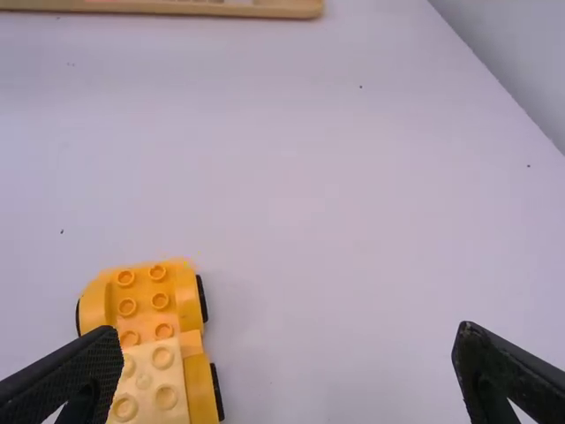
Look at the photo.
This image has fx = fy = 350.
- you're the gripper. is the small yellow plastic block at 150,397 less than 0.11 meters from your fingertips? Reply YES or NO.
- YES
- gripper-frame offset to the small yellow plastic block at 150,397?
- 0.055 meters left; 0.054 meters down; 0.023 meters forward
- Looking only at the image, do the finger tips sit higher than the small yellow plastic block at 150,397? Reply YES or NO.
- YES
